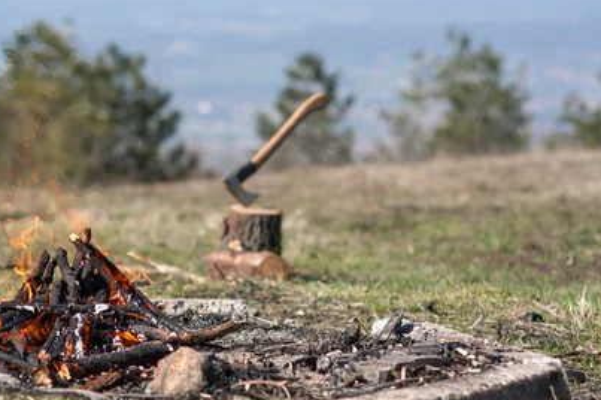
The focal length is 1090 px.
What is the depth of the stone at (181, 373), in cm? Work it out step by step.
Edge pixels: (148, 382), (208, 382)
Physical size ≈ 26.9 cm
Apparent size = 208 − 148 = 60 px
Distance from the camera = focal length × physical size / apparent size = 1090 × 26.9 / 60 = 488.7 cm
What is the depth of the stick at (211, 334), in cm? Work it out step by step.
Edge pixels: (177, 341), (247, 324)
Physical size ≈ 36.3 cm
Apparent size = √((247 − 177)² + (341 − 324)²) = 72 px
Distance from the camera = focal length × physical size / apparent size = 1090 × 36.3 / 72 = 549.5 cm
